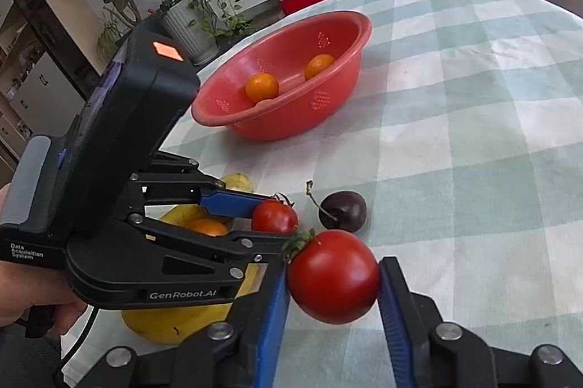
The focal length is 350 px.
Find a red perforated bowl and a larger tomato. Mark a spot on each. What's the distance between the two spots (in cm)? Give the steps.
Red perforated bowl: at (341, 34), depth ≈ 34.4 cm
Larger tomato: at (331, 277), depth ≈ 10.4 cm
Gap in the image plane ≈ 18.5 cm
Depth gap = 34.4 - 10.4 = 24.0 cm
Straight-line distance = √(gap in the image plane² + depth gap²) = √(18.5² + 24.0²) = 30.3 cm
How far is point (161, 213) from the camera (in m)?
0.32
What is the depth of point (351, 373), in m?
0.15
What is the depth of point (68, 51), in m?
2.31
